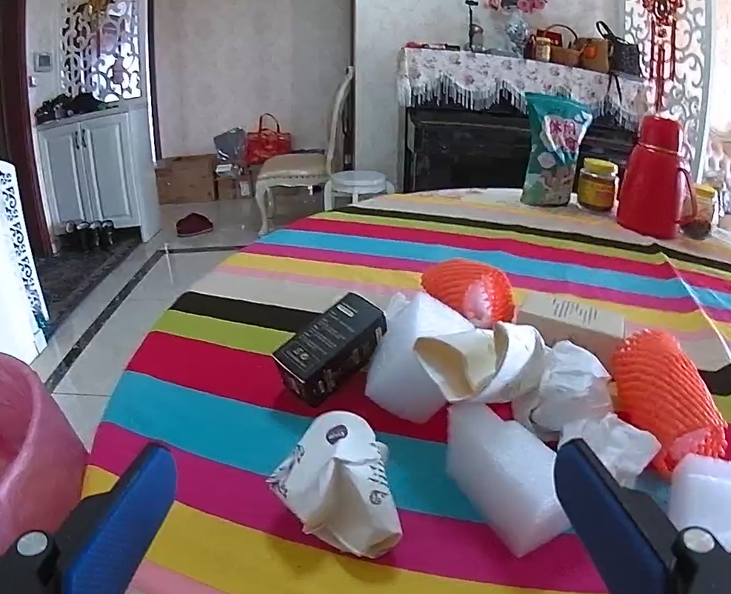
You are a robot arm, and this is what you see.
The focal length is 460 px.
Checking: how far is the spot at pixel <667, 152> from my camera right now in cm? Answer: 70.0
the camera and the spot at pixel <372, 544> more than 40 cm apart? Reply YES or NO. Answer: NO
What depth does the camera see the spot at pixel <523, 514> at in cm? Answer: 20.6
